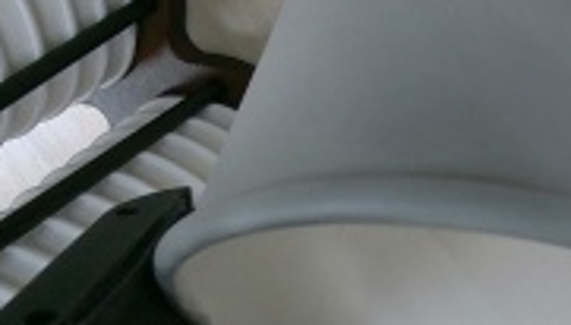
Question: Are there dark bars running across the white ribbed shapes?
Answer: Yes, there are.

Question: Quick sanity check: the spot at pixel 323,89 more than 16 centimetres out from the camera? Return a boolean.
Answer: false

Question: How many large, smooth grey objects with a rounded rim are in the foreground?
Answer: There is one.

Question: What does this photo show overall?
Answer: A large, smooth, pale grey object with a rounded rim fills the right side of the view. A dark piece with a pointed corner sits at the lower left. Behind them are rows of white, ribbed shapes crossed by dark bars.

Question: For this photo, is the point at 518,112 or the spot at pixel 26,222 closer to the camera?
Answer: the point at 518,112

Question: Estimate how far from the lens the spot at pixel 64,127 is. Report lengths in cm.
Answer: 32.9 centimetres

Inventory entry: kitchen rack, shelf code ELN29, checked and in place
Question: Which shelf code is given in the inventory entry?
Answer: The shelf code is ELN29.

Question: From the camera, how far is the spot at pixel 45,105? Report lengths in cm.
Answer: 23.1 centimetres

